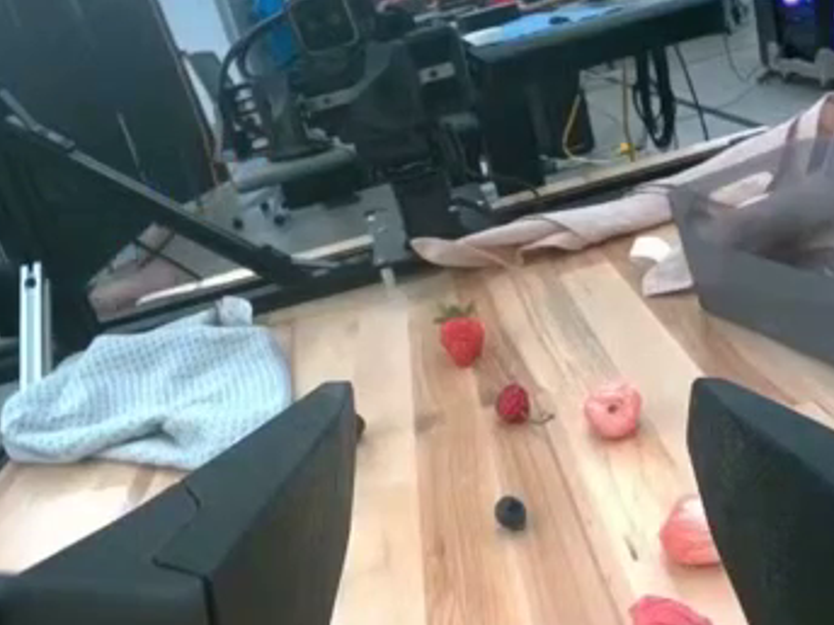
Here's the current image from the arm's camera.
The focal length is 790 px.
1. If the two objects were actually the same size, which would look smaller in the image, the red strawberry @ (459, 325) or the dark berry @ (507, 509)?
The red strawberry.
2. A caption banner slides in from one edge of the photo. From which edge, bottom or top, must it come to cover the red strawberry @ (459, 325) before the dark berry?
Top.
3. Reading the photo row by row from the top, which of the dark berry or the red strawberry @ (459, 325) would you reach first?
The red strawberry.
